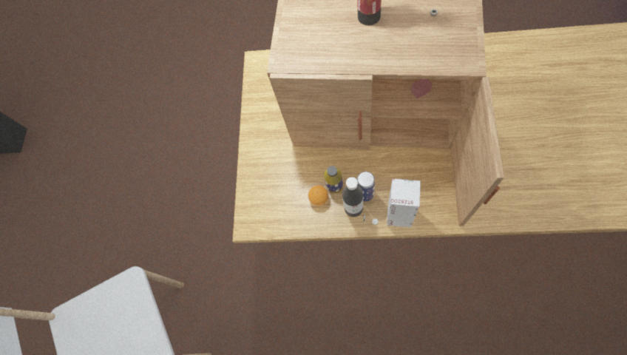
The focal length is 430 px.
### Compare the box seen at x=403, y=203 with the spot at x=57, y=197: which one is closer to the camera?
the box seen at x=403, y=203

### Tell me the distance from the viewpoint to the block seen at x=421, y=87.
120 centimetres

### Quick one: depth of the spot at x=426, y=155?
139 centimetres

